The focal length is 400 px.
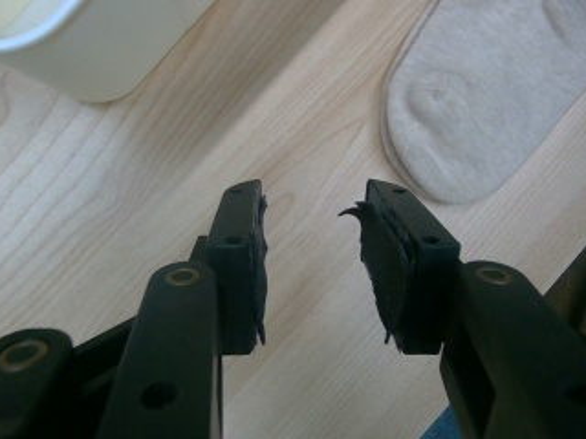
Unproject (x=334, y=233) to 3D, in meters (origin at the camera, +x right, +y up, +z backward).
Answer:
(0.019, -0.006, -0.189)

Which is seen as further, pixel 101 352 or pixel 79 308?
pixel 79 308

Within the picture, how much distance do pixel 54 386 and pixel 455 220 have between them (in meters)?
0.18

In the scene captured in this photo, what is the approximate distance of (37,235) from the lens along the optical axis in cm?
17.8

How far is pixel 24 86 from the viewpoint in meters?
0.18

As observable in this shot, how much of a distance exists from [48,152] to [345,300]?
15.3 centimetres

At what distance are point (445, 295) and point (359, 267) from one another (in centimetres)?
10.8

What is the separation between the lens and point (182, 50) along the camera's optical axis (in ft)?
0.59

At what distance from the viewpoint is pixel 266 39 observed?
0.18 metres

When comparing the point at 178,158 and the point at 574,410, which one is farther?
the point at 178,158

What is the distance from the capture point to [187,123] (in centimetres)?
18.2

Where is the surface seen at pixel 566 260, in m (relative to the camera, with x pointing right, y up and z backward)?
(0.137, -0.021, -0.199)

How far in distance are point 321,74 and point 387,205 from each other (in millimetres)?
108

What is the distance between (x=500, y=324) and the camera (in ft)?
0.21

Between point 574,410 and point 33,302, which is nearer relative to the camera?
point 574,410

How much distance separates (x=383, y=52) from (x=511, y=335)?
161 millimetres

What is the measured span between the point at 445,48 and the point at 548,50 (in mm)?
52

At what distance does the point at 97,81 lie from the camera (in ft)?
0.49

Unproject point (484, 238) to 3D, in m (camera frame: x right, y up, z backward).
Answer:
(0.093, -0.009, -0.195)

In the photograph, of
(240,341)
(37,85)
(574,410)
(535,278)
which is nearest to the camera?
(574,410)

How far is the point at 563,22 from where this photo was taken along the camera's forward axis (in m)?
0.20

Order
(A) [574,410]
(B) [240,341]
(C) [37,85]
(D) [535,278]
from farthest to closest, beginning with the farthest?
1. (D) [535,278]
2. (C) [37,85]
3. (B) [240,341]
4. (A) [574,410]

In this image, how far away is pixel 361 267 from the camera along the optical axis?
19.0cm
